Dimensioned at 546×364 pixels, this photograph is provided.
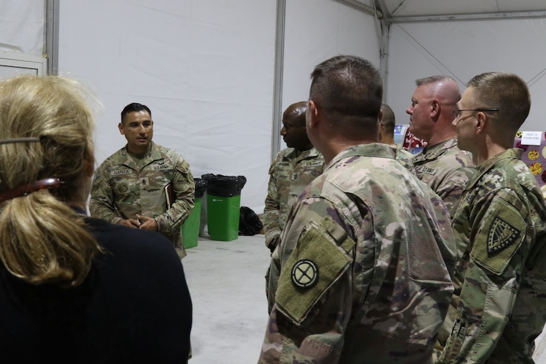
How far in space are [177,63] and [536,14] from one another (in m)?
7.53

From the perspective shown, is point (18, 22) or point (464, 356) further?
point (18, 22)

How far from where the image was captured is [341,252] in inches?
55.5

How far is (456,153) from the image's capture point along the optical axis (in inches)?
115

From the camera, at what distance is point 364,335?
1514mm

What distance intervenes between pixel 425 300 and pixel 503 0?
37.7 ft

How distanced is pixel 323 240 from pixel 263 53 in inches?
335

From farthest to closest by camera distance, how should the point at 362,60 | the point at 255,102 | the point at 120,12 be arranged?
the point at 255,102
the point at 120,12
the point at 362,60

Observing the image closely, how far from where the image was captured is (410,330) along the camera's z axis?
153 cm

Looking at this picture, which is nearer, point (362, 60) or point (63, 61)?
point (362, 60)

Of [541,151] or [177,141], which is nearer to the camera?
[177,141]

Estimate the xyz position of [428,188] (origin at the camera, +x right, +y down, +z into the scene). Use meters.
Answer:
(0.46, 0.02, 1.72)

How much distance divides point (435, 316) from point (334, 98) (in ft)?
2.20

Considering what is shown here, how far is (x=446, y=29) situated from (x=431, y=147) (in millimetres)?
10110

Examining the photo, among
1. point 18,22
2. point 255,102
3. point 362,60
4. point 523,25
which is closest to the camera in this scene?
point 362,60

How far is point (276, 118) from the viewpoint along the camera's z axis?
10.0 meters

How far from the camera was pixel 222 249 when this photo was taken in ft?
25.4

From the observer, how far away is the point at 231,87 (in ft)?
29.2

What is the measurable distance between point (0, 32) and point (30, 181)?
17.7 feet

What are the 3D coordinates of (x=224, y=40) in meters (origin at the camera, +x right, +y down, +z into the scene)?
(-0.72, -2.12, 8.68)

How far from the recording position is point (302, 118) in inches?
157

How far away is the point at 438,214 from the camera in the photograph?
5.60 feet

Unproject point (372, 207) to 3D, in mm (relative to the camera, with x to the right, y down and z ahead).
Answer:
(254, 65, 1482)
